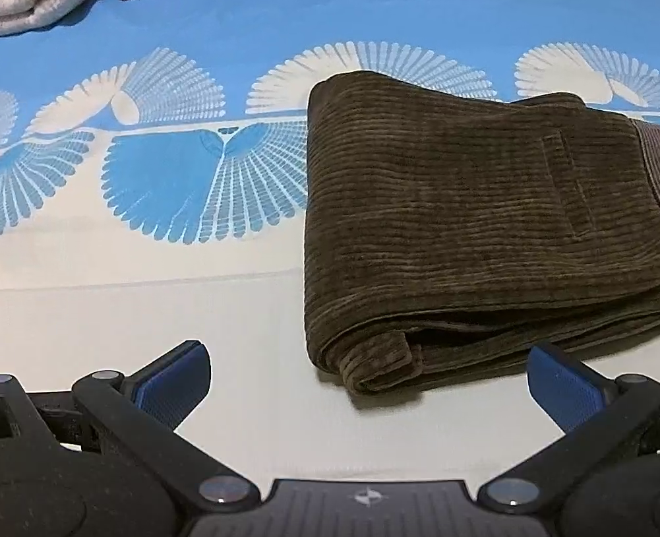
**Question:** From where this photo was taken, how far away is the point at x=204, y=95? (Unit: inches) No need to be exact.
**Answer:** The camera sees the point at x=204, y=95 at a depth of 20 inches.

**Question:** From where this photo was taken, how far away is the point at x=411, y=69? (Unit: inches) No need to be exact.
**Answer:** The camera sees the point at x=411, y=69 at a depth of 20 inches.

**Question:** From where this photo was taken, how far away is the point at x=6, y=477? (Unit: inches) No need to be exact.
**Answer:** The camera sees the point at x=6, y=477 at a depth of 2 inches.

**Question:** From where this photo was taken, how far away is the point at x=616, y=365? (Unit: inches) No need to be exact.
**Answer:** The camera sees the point at x=616, y=365 at a depth of 11 inches.

